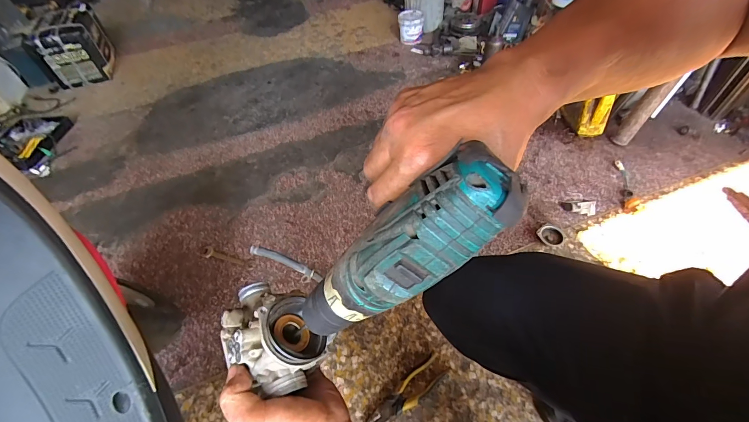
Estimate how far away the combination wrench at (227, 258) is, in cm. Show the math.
Opposite edges: (201, 253), (253, 266)
True span parallel to the image plane ~ 13.7 cm
Span in pixels = sqrt((253 - 201)**2 + (266 - 253)**2) = 54 px
Focal length ~ 330 px
Distance from the camera = focal length * true span / span in pixels = 330 * 13.7 / 54 = 83.7 cm
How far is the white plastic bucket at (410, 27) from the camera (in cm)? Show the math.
Opposite edges: (410, 9), (410, 45)
True span parallel to the image plane ~ 16.6 cm
Span in pixels = 45 - 9 = 36 px
Distance from the camera = focal length * true span / span in pixels = 330 * 16.6 / 36 = 152.2 cm
